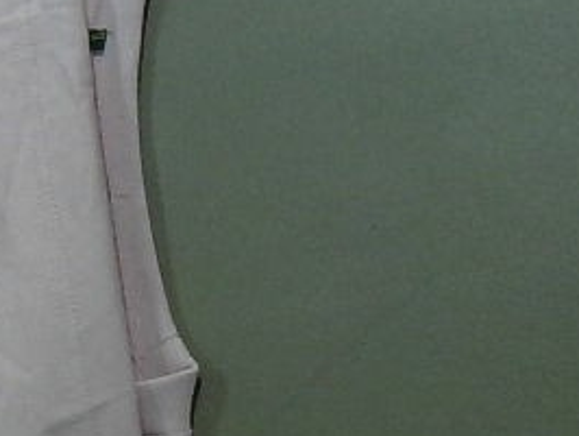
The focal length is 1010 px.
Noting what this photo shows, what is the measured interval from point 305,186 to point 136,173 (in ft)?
0.179

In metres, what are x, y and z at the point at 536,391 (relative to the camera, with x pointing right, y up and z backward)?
(0.067, -0.047, -0.269)

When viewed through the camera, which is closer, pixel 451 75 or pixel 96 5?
pixel 451 75

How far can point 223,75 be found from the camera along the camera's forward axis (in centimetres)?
31.4

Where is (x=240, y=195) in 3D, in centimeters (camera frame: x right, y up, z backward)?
(-1.5, 0.7, -30.5)

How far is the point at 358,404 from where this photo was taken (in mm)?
282

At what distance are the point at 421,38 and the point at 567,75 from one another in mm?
44

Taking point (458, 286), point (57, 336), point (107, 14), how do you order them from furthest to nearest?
point (107, 14) > point (57, 336) > point (458, 286)

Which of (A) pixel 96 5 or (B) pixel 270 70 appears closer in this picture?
(B) pixel 270 70

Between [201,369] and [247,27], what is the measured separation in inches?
4.13

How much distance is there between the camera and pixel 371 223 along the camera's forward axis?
29.1 centimetres

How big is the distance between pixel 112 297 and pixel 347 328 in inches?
2.85

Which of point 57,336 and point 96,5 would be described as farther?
point 96,5

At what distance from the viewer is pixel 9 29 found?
1.100ft

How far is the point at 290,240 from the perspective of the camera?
0.297 meters

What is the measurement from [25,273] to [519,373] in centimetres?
15.4

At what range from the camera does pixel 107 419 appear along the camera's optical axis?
29.8 centimetres

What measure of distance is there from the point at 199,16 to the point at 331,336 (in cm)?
10.9

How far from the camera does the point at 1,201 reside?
12.80 inches

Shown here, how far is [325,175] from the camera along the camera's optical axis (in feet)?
0.979

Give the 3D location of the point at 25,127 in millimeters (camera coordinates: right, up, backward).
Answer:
(-83, 28, -326)

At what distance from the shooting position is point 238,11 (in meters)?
0.317

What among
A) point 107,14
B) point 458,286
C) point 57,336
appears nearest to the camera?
point 458,286
